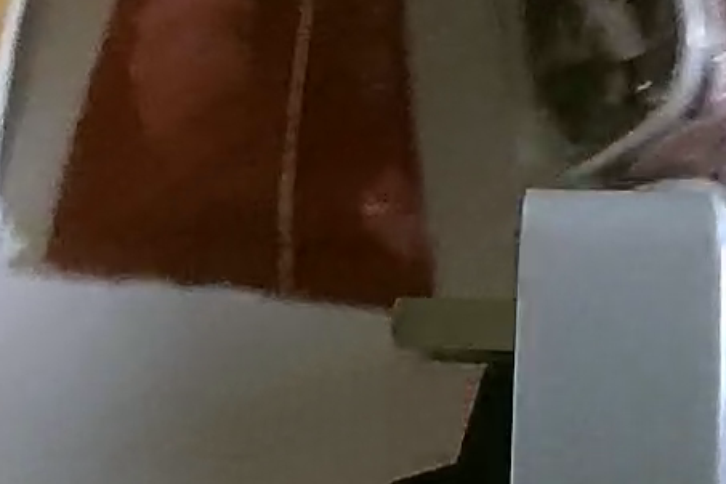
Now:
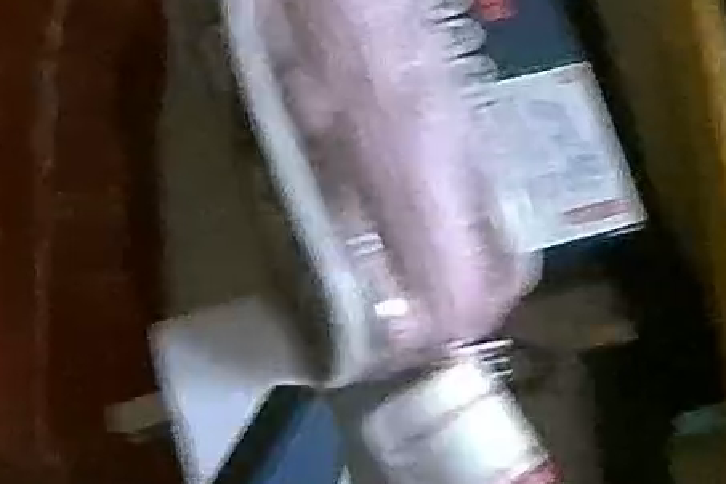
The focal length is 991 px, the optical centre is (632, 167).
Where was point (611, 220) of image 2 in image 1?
out of view
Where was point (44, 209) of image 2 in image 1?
out of view
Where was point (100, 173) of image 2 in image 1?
out of view
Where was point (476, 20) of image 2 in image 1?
out of view
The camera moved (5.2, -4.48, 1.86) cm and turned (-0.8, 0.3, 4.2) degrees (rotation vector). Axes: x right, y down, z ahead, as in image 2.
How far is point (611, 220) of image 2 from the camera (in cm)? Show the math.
In image 1: out of view, so can't triangulate
Depth by eye: about 20.0 cm
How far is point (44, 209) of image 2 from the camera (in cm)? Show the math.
In image 1: out of view, so can't triangulate
Depth by eye: about 18.6 cm
